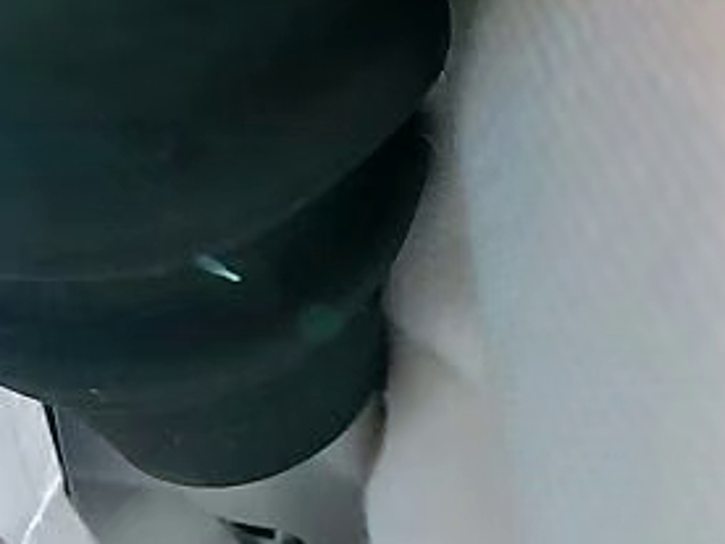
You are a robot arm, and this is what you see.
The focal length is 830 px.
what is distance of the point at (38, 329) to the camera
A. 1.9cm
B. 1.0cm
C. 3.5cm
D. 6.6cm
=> D
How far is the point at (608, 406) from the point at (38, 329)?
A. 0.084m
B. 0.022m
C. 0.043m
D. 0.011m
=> C
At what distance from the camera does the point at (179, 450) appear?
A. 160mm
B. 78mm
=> B
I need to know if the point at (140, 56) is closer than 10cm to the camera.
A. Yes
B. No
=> A
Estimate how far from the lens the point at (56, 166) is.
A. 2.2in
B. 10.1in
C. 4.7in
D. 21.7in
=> A
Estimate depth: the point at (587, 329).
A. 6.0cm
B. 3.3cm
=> A
